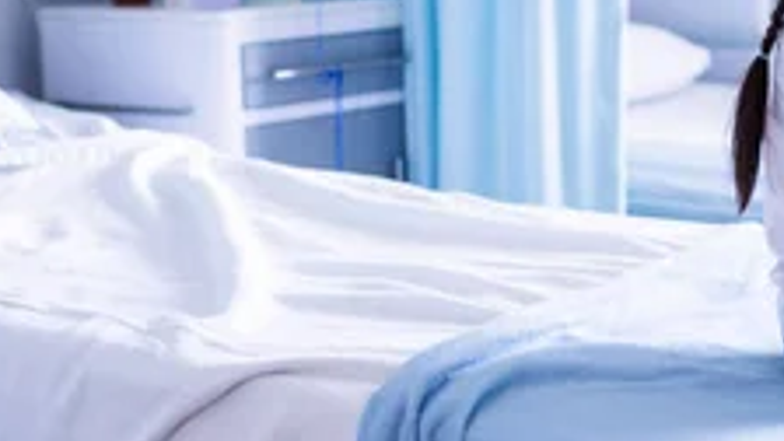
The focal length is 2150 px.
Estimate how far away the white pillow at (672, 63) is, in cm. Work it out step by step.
Edge pixels: (623, 63), (711, 63)
Real size ≈ 18.2 cm
Size in pixels = 711 - 623 = 88 px
Depth = focal length · real size / size in pixels = 2150 · 18.2 / 88 = 444.7 cm
